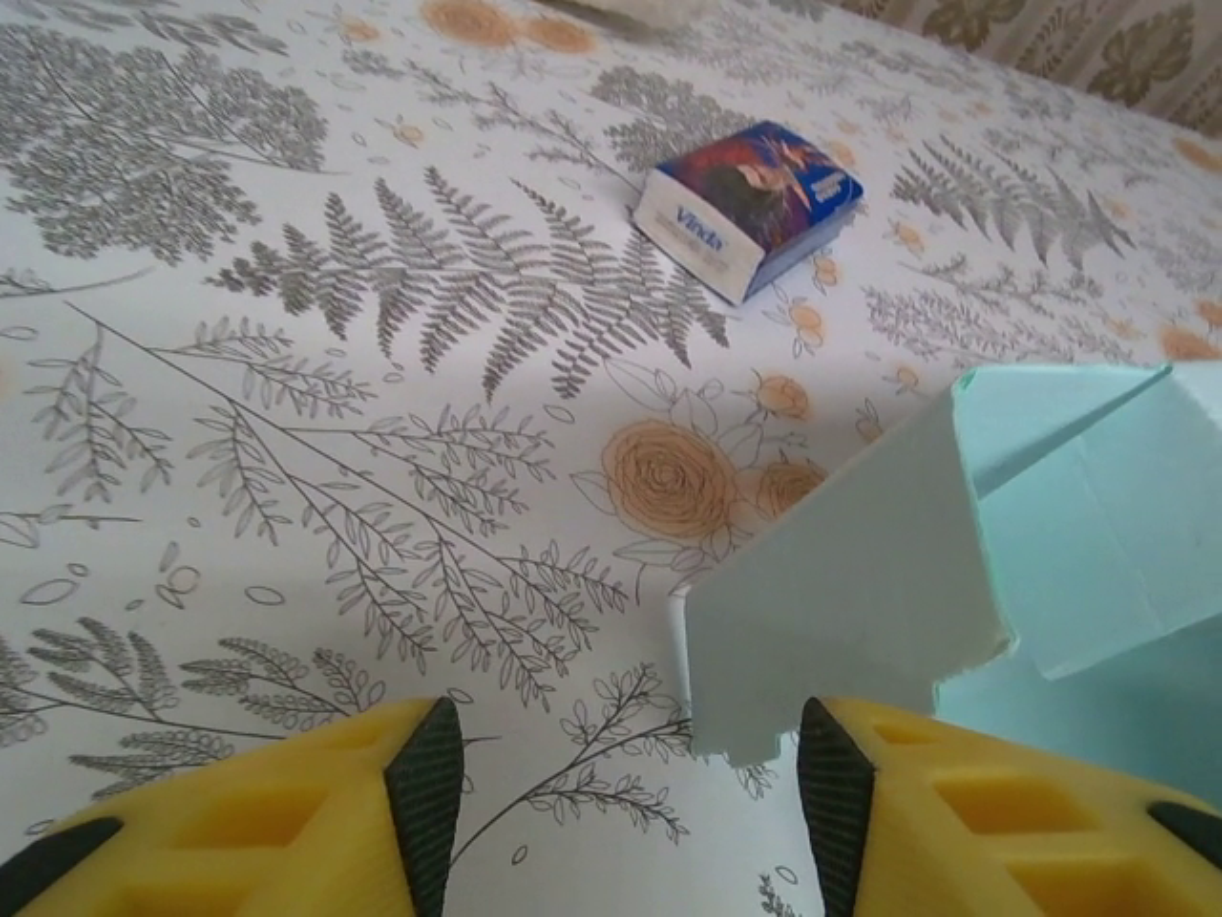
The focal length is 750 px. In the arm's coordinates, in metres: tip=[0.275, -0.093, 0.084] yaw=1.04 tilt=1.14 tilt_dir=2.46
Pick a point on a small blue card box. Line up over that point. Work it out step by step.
Small blue card box: at (749, 203)
Going straight down, the gripper lands at: (520, 842)
Offset right in the picture ≈ 0.057 m
Offset up in the picture ≈ 0.192 m
Picture right, in the arm's axes = (cos(yaw), sin(yaw)) = (cos(1.04), sin(1.04)) = (0.506, 0.862)
Picture up, in the arm's axes = (-sin(yaw), cos(yaw)) = (-0.862, 0.506)
Move = offset right * picture right + offset up * picture up = 0.057 * (0.506, 0.862) + 0.192 * (-0.862, 0.506) = (-0.137, 0.146) m
New position = tip + move = (0.275, -0.093) + (-0.137, 0.146) = (0.138, 0.053) m
Length of the move = sqrt((-0.137)^2 + 0.146^2) = 0.200 m
Lined up before the move (within 0.02 m)? 0.200 >= 0.02, so no
